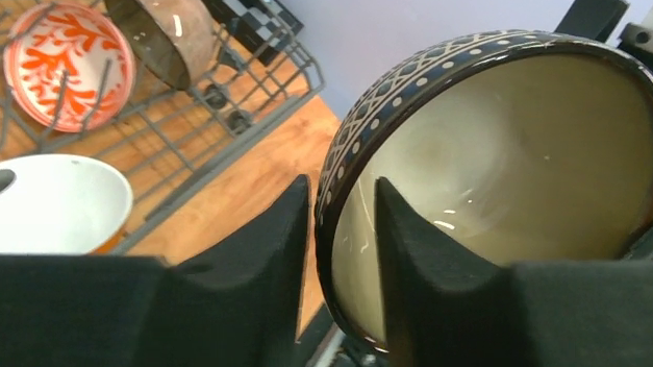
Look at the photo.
Input: how far is the dish rack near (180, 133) off the gripper centerline, left or right?
Output: 0.200 m to the left
Input: how far is the red-white patterned bowl near (67, 38) off the gripper centerline, left or right?
Output: 0.265 m to the left
Input: How far in front of the tool tip does the dish rack sit along the gripper's axis, ignoring sideways offset?
Output: about 0.256 m
Input: What forward distance along the gripper's pointing direction separates the fingertips from the red-white patterned bowl near (67, 38)?
Output: about 0.249 m
